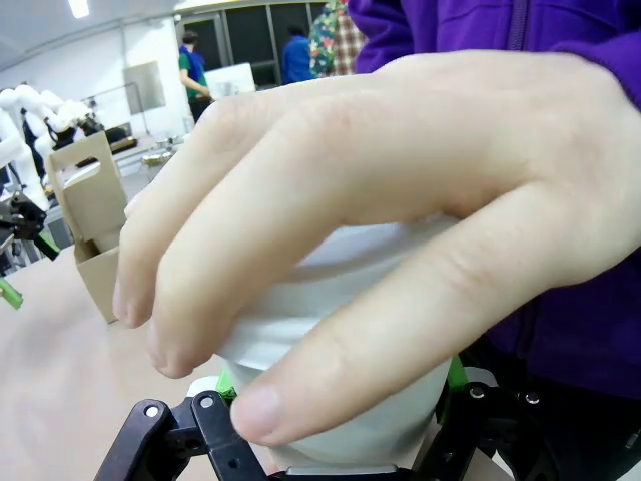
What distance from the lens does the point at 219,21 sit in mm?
5115

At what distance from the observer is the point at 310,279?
0.236ft

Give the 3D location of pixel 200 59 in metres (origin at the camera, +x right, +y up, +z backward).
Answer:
(-1.409, 2.232, -3.725)

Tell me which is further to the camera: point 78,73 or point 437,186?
point 78,73

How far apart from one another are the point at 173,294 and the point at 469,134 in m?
0.06

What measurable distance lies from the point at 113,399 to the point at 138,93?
6.23 metres

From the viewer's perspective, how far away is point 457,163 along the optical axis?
0.06 meters

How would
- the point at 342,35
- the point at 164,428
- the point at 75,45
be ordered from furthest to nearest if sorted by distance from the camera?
the point at 75,45
the point at 342,35
the point at 164,428

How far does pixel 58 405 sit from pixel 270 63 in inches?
255.65

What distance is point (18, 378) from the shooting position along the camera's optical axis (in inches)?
12.81

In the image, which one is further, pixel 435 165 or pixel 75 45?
pixel 75 45

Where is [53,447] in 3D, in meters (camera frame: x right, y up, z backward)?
(-0.254, -0.188, -0.241)

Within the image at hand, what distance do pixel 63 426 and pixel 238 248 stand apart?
1.181 feet

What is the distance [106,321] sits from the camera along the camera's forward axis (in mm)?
412

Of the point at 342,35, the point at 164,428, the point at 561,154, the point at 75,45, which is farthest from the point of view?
the point at 75,45

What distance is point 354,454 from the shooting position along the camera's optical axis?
0.10 metres

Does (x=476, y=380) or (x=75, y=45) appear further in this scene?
(x=75, y=45)

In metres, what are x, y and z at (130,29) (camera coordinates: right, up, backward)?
(-3.122, 3.615, -4.629)

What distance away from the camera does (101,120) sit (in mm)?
4977

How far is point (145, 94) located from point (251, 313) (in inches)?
253.83

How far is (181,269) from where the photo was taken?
6.5cm

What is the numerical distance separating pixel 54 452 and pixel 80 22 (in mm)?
6139

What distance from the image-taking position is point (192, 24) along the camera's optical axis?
4.96m
